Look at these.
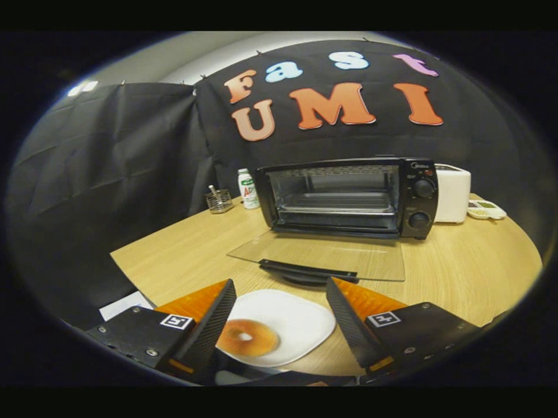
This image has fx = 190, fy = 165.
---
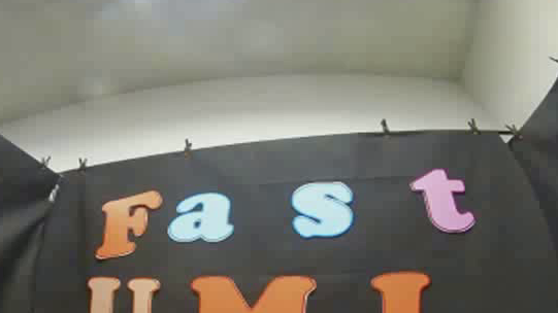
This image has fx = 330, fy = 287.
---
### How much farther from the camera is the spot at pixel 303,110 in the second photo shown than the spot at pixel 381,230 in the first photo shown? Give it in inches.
78.3 inches

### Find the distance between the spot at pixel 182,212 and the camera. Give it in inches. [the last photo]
about 40.7 inches

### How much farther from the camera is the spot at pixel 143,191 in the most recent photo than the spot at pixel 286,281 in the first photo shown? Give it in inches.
32.9 inches

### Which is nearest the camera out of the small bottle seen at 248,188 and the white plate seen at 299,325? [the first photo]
the white plate

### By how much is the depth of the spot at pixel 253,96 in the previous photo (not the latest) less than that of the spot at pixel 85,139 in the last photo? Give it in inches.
52.1 inches

